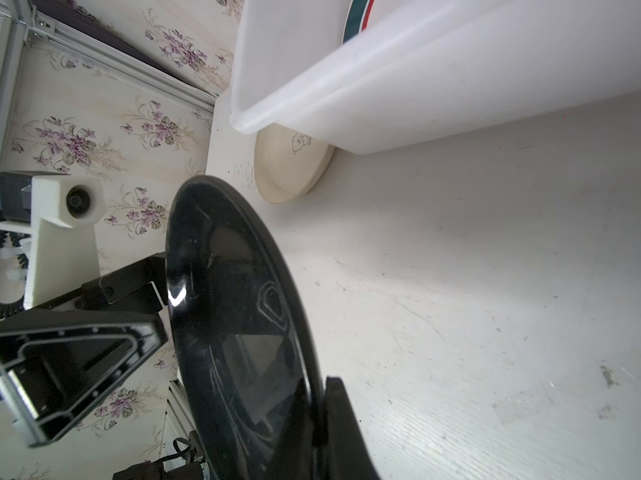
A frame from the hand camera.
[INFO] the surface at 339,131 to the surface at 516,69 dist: 12.2 centimeters
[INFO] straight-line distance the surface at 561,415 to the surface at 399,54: 21.0 centimeters
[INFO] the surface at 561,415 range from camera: 16.3 centimeters
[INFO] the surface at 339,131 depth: 22.3 centimeters
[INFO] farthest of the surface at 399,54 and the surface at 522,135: The surface at 522,135
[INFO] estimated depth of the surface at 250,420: 14.5 centimeters
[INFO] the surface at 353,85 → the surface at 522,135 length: 13.5 centimeters
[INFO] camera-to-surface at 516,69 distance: 12.9 centimeters
